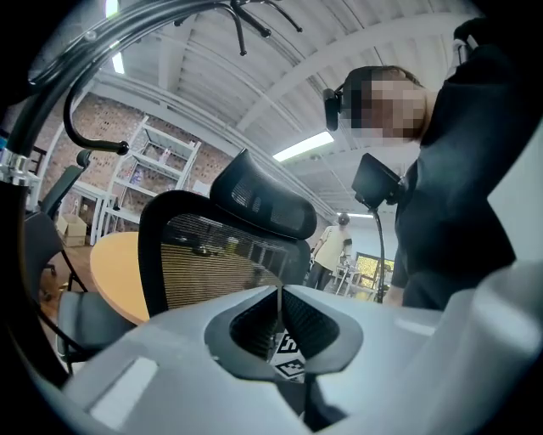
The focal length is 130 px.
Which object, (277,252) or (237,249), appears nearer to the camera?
(237,249)

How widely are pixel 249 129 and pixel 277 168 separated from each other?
1093 millimetres

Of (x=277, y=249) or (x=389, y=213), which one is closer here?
(x=277, y=249)

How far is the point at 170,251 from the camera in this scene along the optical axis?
17.6 centimetres

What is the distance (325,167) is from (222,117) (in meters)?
2.45

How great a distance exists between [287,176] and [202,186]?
2.03 metres

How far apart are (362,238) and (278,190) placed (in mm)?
5072

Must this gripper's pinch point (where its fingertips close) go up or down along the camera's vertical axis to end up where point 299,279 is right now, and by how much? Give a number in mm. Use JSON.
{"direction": "down", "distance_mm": 175}

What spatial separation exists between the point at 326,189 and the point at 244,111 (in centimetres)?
302.2

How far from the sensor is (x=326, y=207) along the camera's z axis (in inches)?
164.17

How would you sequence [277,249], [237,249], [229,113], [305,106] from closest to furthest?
1. [237,249]
2. [277,249]
3. [305,106]
4. [229,113]

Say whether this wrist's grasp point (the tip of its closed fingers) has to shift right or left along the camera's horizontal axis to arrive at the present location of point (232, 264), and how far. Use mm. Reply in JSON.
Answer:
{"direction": "left", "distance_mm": 106}

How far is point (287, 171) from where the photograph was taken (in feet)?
10.13

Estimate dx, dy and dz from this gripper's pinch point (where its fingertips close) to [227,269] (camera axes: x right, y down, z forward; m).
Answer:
(-0.114, 0.054, 0.153)

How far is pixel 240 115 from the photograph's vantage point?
2.05m

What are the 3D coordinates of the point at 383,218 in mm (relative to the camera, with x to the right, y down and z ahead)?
(3730, -79, 3695)

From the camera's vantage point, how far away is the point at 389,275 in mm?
2105

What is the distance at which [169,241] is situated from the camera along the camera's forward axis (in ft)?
0.57

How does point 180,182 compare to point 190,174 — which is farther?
point 190,174

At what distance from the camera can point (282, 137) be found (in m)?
2.36

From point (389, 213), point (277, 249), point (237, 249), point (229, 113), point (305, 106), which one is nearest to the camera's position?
point (237, 249)

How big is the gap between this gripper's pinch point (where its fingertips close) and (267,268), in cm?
25.8

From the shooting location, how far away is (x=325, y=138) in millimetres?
1435

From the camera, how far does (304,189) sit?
351.6 centimetres

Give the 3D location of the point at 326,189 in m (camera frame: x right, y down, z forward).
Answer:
(1.544, -0.980, 3.712)

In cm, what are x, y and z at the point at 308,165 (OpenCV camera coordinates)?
(78.1, -133.7, 287.5)

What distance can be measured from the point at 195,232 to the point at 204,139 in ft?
9.55
